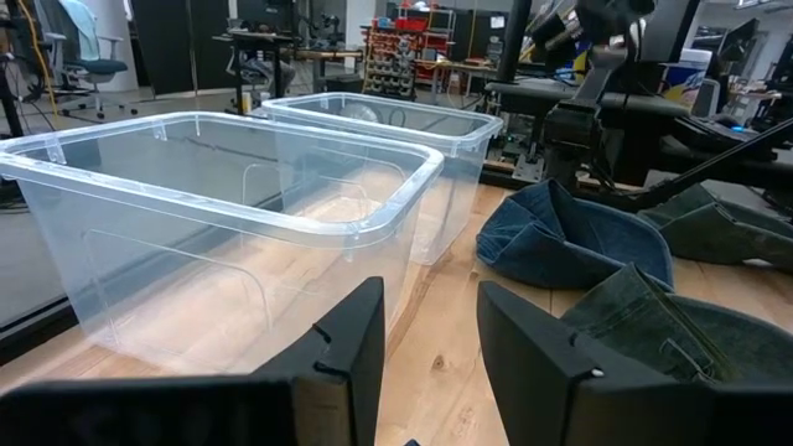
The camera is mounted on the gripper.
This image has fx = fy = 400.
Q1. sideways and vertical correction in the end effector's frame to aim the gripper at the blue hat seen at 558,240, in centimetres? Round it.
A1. right: 14, down: 9

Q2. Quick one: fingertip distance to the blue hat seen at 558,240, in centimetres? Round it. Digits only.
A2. 31

